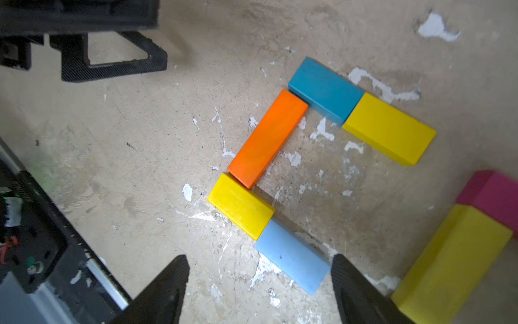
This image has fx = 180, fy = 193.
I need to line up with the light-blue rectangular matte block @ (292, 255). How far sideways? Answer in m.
Right: 0.029 meters.
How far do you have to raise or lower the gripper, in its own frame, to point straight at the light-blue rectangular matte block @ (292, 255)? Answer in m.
Down: 0.049 meters.
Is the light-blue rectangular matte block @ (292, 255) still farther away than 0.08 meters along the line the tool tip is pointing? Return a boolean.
False
